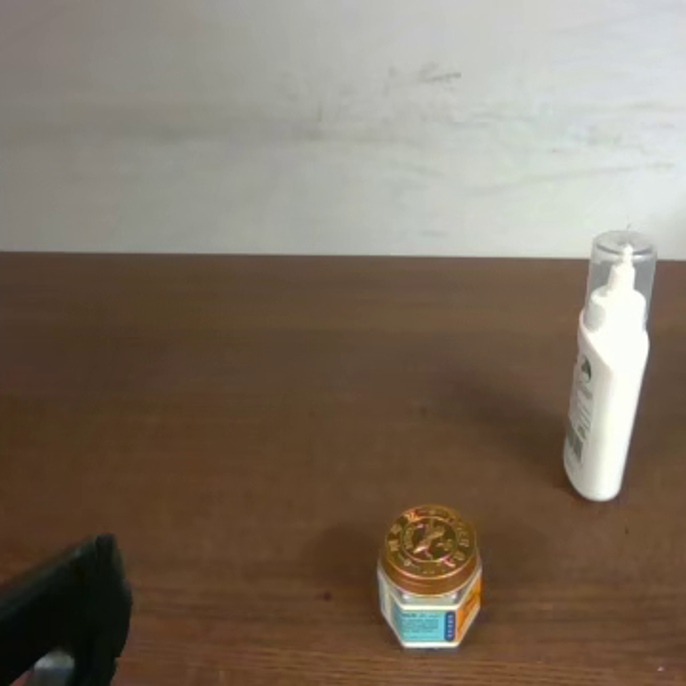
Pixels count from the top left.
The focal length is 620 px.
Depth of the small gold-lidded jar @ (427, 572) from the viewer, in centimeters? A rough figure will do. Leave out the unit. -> 25
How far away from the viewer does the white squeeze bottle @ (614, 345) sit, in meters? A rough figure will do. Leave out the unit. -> 0.30
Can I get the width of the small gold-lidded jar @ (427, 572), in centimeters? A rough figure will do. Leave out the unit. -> 4
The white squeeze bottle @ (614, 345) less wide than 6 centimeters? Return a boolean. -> True
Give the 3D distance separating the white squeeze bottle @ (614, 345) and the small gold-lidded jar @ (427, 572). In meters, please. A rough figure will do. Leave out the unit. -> 0.14
